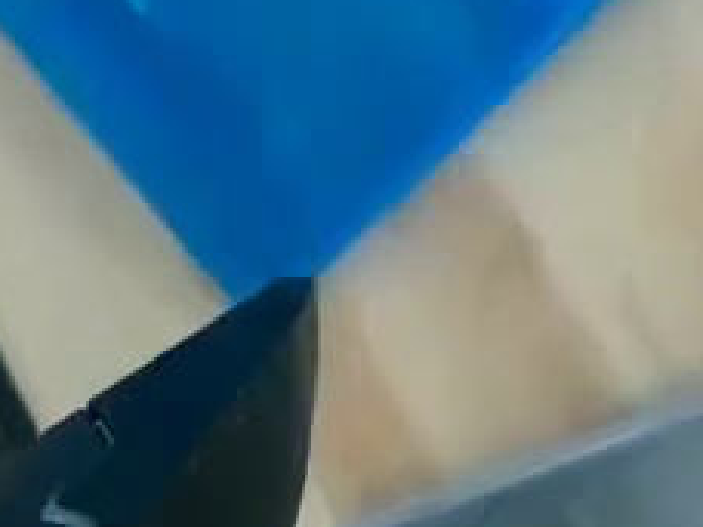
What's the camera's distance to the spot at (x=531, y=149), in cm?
21cm, roughly.

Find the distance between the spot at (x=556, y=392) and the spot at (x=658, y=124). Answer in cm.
About 6cm, straight-line.

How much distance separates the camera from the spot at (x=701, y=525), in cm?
Roughly 20cm from the viewpoint.

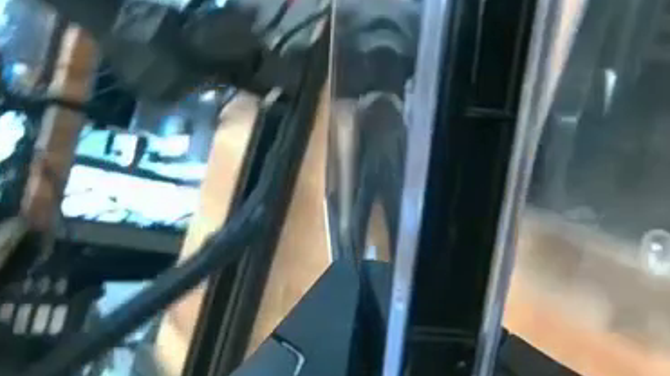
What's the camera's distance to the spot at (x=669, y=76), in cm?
30cm, roughly.

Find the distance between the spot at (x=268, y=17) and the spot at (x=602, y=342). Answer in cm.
About 42cm, straight-line.

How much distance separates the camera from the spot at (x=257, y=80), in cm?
Roughly 52cm from the viewpoint.

